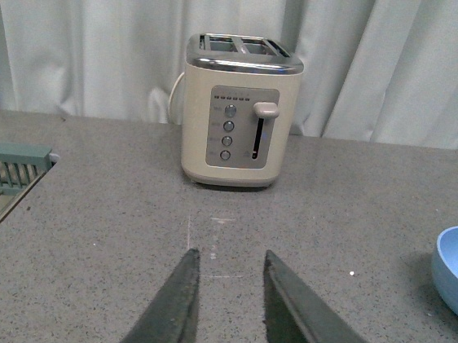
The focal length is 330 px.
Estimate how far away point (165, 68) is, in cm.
66.2
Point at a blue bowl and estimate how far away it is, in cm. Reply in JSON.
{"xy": [447, 279], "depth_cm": 30.9}
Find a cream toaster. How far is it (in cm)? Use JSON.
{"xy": [241, 79], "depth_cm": 39.8}
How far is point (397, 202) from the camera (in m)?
0.51
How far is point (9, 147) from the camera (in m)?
0.58
